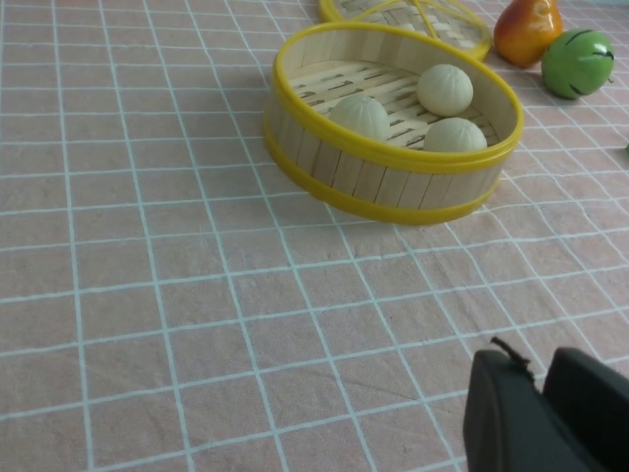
**Would the basket at <374, 182> go between two walls 450 mm apart? Answer yes or no.**
yes

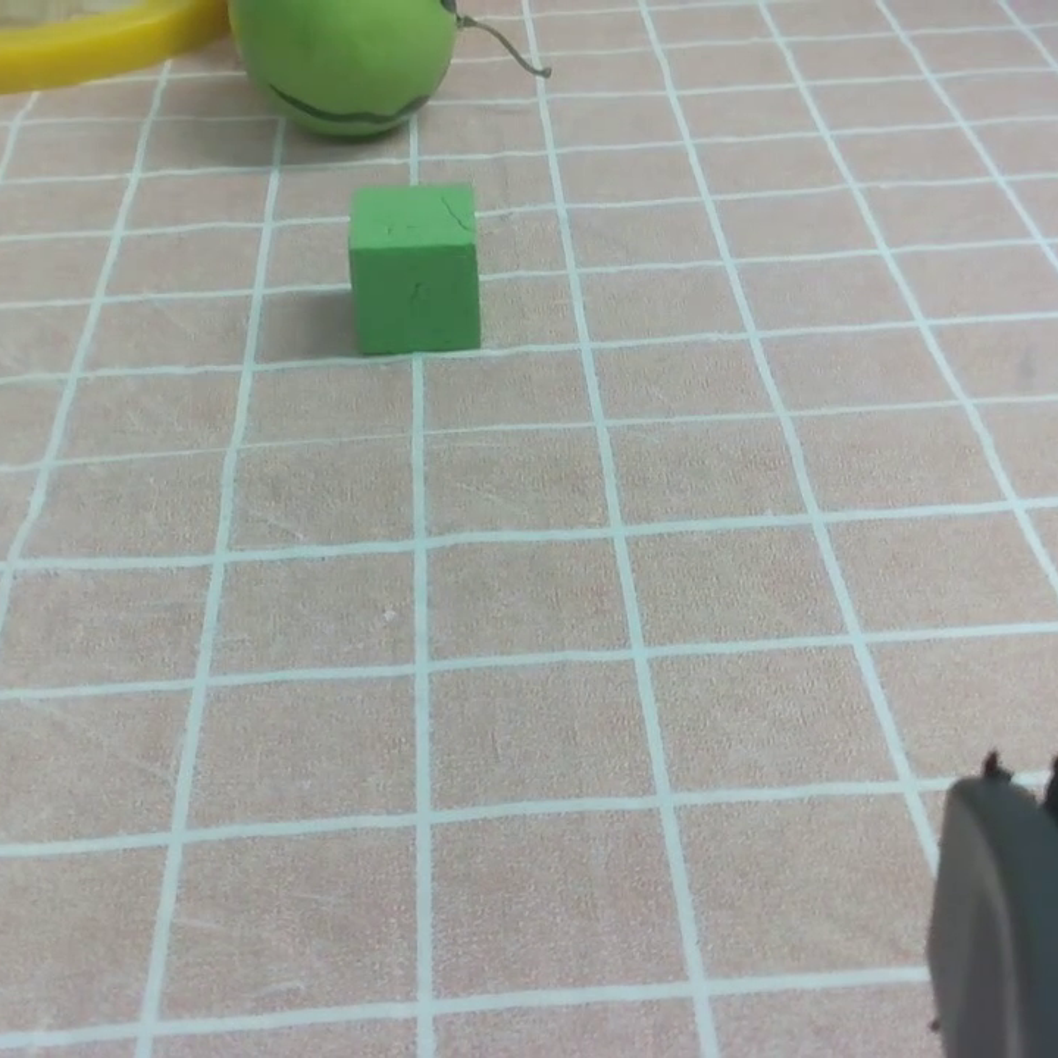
**Would the green cube at <415, 268> go between two walls 16 mm apart? Answer yes or no.**
no

